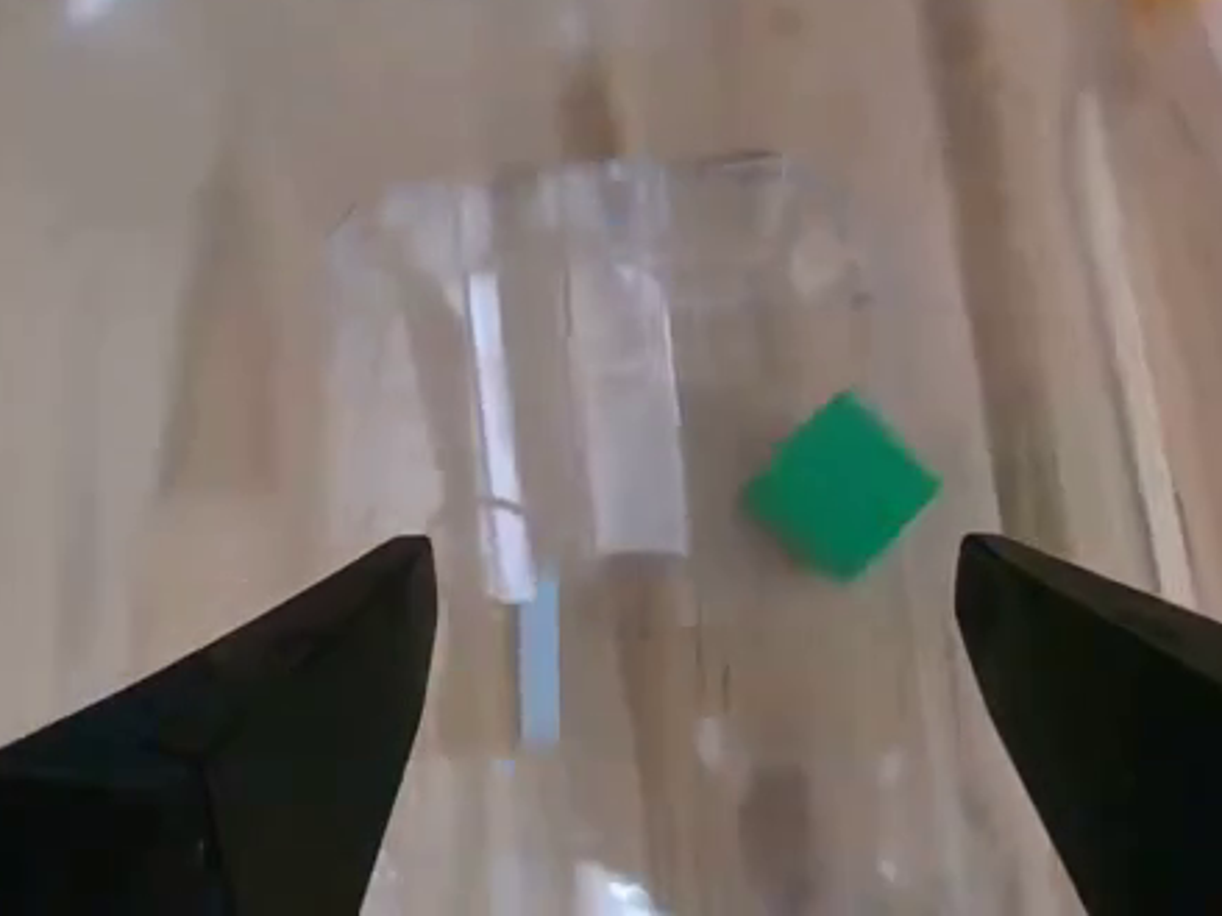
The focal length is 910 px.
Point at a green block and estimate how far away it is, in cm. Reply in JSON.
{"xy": [844, 483], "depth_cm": 19.1}
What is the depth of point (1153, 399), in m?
0.227
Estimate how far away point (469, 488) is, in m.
0.225
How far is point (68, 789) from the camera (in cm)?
4.7
